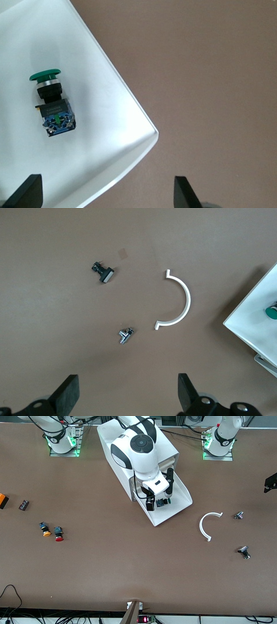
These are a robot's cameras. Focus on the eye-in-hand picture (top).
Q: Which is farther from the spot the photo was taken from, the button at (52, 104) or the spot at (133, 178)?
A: The spot at (133, 178).
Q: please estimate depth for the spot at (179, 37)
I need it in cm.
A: Roughly 38.8cm.
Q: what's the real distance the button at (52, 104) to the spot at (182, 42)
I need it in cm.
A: Roughly 24.1cm.
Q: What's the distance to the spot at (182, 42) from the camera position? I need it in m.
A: Roughly 0.390m.
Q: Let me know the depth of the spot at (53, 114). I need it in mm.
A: Roughly 277mm.
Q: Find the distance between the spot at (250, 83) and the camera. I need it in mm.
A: Roughly 409mm.
